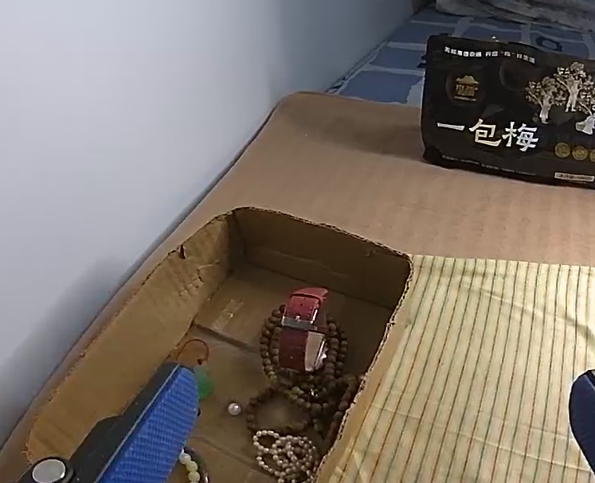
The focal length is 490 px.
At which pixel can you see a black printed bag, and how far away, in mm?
[529, 116], 462 mm

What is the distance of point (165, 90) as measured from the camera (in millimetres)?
470

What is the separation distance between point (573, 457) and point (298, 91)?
57.6cm

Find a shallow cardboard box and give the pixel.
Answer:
[386, 305]

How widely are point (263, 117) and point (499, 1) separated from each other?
0.740 metres

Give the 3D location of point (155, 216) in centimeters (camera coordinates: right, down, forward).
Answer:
(-14.8, -2.5, 49.7)

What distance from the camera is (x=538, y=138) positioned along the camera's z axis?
466 mm

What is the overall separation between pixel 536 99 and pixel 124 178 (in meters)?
0.420

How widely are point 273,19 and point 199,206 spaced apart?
278 mm

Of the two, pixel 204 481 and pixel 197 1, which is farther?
pixel 197 1

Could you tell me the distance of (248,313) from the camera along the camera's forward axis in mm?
387

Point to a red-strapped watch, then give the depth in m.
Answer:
(302,323), 0.304 m

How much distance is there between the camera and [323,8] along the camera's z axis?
28.17 inches

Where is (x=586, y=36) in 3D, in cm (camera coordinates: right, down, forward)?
(65.0, -48.2, 91.7)

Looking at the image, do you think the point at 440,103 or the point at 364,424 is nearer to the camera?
the point at 364,424

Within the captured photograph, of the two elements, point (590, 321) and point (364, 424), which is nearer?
point (364, 424)

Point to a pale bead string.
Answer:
(286, 454)

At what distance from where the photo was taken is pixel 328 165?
0.557 m

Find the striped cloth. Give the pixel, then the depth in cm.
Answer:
(537, 371), 31.7 cm

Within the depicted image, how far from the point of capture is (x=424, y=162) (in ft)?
1.787

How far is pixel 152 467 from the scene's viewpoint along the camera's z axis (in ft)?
0.302

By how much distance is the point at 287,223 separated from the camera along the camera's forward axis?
382 millimetres

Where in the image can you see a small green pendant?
(204, 387)
